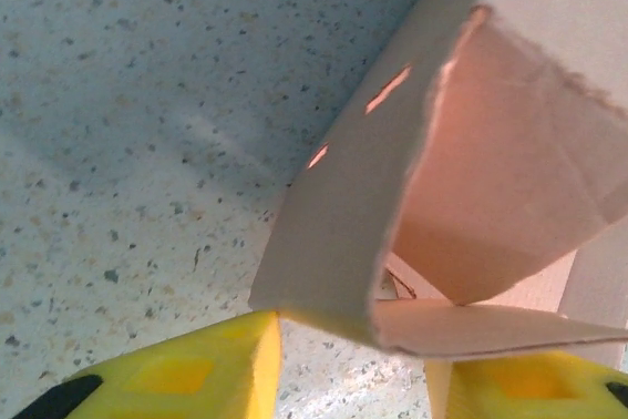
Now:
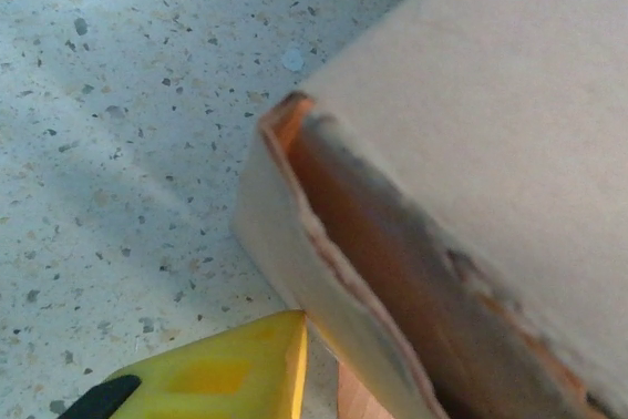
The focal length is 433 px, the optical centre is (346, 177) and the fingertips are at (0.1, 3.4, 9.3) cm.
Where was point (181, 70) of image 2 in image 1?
out of view
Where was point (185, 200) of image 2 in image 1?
[197, 104]
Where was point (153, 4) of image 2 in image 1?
out of view
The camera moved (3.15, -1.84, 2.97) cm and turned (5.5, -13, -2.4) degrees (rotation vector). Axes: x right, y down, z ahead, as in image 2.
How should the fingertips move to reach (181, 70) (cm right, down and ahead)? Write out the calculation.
Match in image 1: out of view, so can't triangulate
Estimated depth ~ 13.3 cm
Right of the camera = (x - centre x) * depth / focal length = (181 - 346) * 13.3 / 433 = -5.1 cm
Down from the camera = (y - centre y) * depth / focal length = (70 - 177) * 13.3 / 433 = -3.3 cm
Offset = (right, down, depth) - fingertips = (-5.1, -3.3, 13.3) - (0.1, 3.4, 9.3) = (-5.2, -6.7, 4.0) cm
If I closed now, would that point be between the fingertips? no
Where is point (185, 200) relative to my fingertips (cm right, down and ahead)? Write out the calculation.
Match in image 1: (197, 104)
Lens distortion: small
Without the rotation = (197, 104) rotated by (-5.5, 13, 2.4) degrees = (304, 145)
Disparity in x = 304 - 185 = 119 px
Pixels from centre = 304 - 346 = -42 px
Depth = (focal length * move right - pixels from centre * move ahead) / disparity = (433 * 3.15 - (-42) * 2.97) / 119 = (1363.95 - (-124.74)) / 119 = 1488.69 / 119 = 12.5 cm
Right of the camera = (x - centre x) * depth / focal length = (185 - 346) * 12.5 / 433 = -4.6 cm
Down from the camera = (y - centre y) * depth / focal length = (200 - 177) * 12.5 / 433 = 0.7 cm
Offset = (right, down, depth) - fingertips = (-4.6, 0.7, 12.5) - (0.1, 3.4, 9.3) = (-4.7, -2.7, 3.2) cm
If I closed now, would that point be between the fingertips? no
